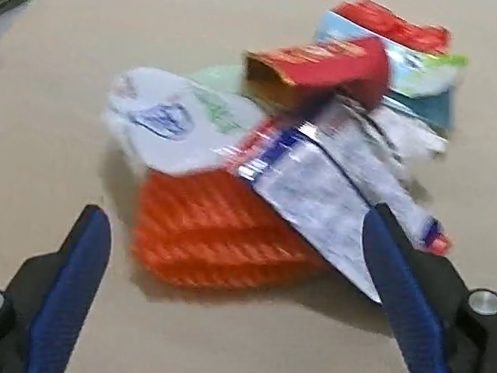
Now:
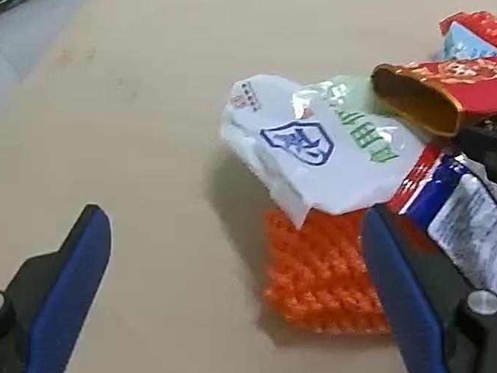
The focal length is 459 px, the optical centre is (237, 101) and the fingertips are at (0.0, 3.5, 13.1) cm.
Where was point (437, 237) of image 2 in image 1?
[268, 196]
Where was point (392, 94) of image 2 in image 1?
[254, 78]
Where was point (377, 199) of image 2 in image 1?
[217, 164]
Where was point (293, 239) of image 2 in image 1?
[150, 202]
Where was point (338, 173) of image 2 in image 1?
[190, 144]
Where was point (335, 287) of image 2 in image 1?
[183, 241]
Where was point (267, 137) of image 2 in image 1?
[133, 117]
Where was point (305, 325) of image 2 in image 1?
[164, 277]
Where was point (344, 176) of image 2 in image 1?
[194, 147]
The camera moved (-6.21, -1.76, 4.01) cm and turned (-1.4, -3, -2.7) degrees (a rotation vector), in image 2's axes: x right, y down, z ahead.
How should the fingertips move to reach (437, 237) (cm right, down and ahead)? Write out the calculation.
Match in image 1: (268, 196)
Lens distortion: too large to triangulate
Depth by eye ≈ 17.9 cm
Right of the camera ≈ 8.7 cm
Down from the camera ≈ 5.9 cm
From the fingertips = (right, down, depth) − fingertips = (8.7, 5.9, 17.9) − (0.0, 3.5, 13.1) = (8.7, 2.4, 4.8) cm
Would the fingertips close on that exact spot? no
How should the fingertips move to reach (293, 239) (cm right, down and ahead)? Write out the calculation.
Match in image 1: (150, 202)
Lens distortion: small
Corrected for the turn = (150, 202) rotated by (1.4, 3, 2.7) degrees = (171, 186)
Disparity in x = 171 − 293 = -122 px
Pixels from centre = 171 − 237 = -66 px
Depth = (focal length × move right − pixels from centre × move ahead) ÷ disparity = (459 × (-6.21) − (-66) × 4.01) ÷ (-122) = (-2850.39 − (-264.66)) ÷ (-122) = -2585.73 ÷ (-122) = 21.2 cm
Right of the camera ≈ 2.7 cm
Down from the camera ≈ 6.6 cm
From the fingertips = (right, down, depth) − fingertips = (2.7, 6.6, 21.2) − (0.0, 3.5, 13.1) = (2.7, 3.1, 8.1) cm
Would the fingertips close on that exact spot? no
